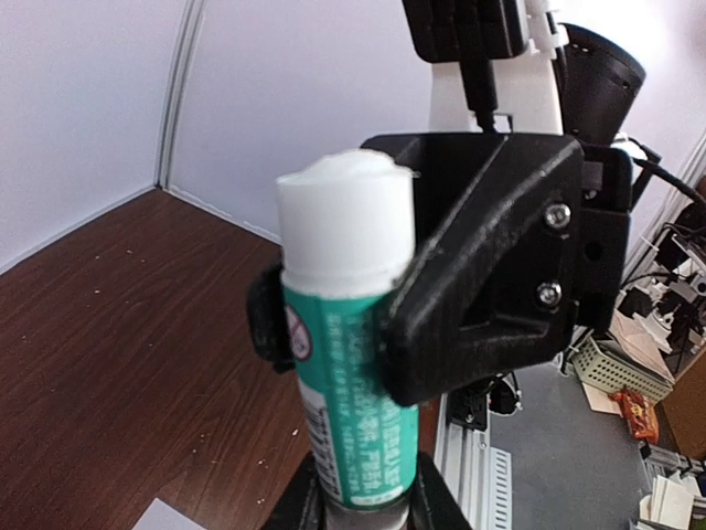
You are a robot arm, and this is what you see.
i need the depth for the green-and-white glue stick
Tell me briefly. About 56mm.
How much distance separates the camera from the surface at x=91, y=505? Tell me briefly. Estimated at 251mm.
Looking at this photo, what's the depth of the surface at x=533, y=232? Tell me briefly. Looks like 90mm.
